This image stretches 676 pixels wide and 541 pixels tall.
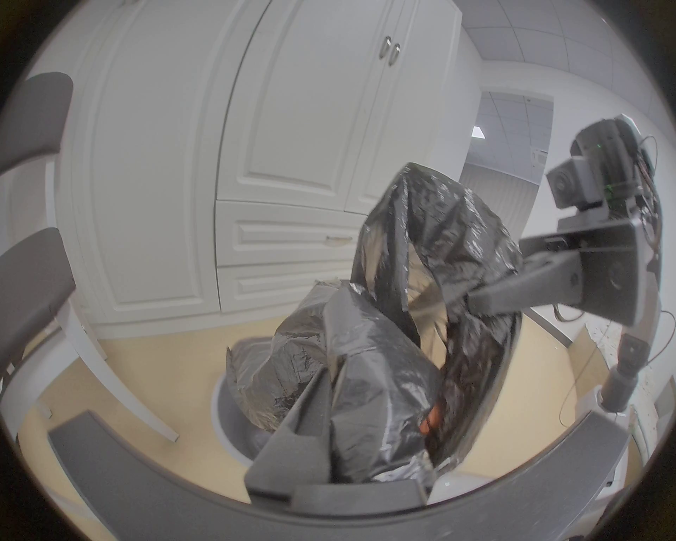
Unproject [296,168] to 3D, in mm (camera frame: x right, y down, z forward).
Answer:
(-111, -283, 454)

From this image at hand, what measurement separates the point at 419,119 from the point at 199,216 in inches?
33.04

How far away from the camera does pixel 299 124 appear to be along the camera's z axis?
389mm

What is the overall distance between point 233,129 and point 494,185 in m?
6.385

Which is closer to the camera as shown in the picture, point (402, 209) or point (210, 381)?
point (402, 209)

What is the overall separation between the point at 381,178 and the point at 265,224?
1.464 ft

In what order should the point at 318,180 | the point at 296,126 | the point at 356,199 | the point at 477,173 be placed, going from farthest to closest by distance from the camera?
the point at 477,173 → the point at 356,199 → the point at 318,180 → the point at 296,126

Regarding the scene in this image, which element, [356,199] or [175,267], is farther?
[356,199]

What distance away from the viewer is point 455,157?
1.687m

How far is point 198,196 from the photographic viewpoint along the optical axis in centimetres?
35.2

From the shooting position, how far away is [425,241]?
0.354 feet

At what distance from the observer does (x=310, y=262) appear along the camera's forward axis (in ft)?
2.111

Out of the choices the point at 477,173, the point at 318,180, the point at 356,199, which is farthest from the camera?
the point at 477,173

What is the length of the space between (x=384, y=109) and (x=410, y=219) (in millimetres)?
634

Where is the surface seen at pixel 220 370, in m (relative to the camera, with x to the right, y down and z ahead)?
(-0.346, 0.293, 0.444)

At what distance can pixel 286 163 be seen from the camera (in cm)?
43.1

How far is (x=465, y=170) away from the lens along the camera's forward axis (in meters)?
4.311

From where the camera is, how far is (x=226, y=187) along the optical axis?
38.1cm

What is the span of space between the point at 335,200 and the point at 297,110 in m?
0.288

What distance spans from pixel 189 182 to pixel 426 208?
485 mm

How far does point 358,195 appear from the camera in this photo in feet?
2.013

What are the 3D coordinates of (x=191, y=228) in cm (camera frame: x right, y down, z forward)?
(-36.8, -10.9, 37.7)
